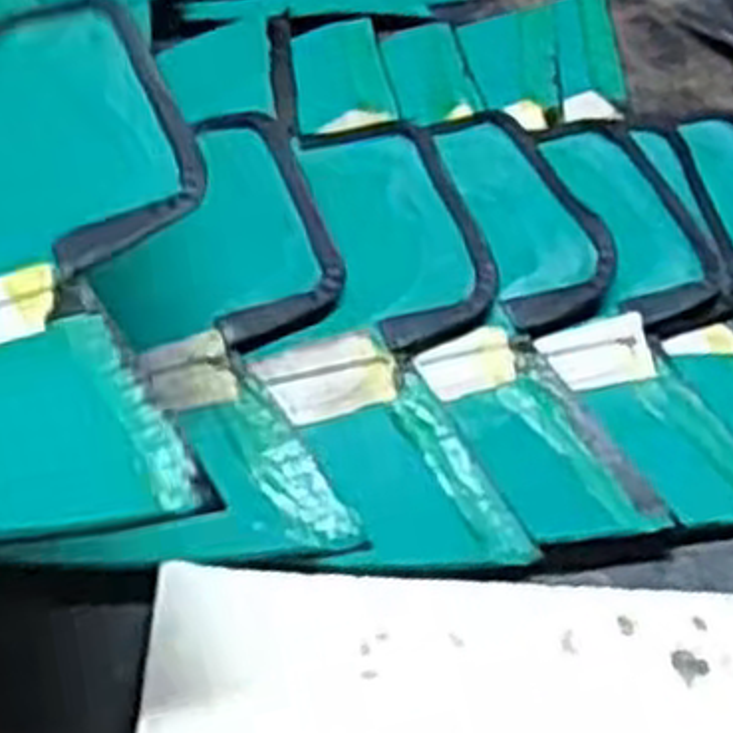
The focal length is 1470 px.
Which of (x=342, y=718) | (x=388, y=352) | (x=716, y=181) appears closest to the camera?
(x=342, y=718)

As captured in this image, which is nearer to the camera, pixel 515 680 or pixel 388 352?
pixel 515 680

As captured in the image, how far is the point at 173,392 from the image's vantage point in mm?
413

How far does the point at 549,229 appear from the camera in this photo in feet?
1.477

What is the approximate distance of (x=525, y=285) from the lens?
0.438 metres

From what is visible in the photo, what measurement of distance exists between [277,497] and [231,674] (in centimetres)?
5.2

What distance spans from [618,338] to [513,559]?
80 mm

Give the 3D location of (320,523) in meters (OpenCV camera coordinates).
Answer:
(-0.012, 0.042, 0.399)

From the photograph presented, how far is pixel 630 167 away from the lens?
0.479 meters

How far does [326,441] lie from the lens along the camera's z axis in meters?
0.411

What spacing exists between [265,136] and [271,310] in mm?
64

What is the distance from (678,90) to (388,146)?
0.124 m

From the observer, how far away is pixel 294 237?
43.9 centimetres

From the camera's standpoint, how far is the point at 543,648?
37.5cm

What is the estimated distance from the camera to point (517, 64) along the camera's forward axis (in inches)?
20.57

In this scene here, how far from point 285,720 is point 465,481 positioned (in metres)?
0.084

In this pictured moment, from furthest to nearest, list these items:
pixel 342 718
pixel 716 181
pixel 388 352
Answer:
pixel 716 181
pixel 388 352
pixel 342 718

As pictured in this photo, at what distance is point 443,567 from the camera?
39.5cm

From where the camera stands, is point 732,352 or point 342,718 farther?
point 732,352

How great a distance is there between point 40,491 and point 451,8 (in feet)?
0.949

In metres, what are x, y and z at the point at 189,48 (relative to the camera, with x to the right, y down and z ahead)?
(-0.061, -0.109, 0.501)

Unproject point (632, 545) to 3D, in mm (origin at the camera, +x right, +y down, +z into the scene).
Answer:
(74, 49, 407)
